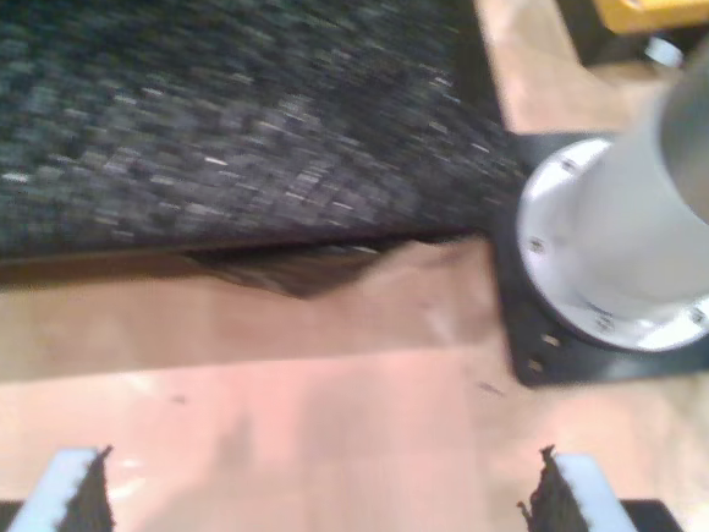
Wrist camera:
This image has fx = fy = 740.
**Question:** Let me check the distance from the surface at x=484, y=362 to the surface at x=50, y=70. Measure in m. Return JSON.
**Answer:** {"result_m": 0.243}

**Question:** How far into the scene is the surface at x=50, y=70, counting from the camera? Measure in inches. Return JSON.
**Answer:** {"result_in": 11.8}

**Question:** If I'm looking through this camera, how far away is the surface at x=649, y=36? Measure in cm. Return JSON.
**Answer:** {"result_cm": 44.3}

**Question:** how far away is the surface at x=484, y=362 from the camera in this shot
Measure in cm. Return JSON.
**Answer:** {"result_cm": 38.5}

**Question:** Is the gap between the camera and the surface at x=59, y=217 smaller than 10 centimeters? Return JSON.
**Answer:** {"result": false}

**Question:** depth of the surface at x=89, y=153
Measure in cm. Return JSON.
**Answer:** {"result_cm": 28.7}

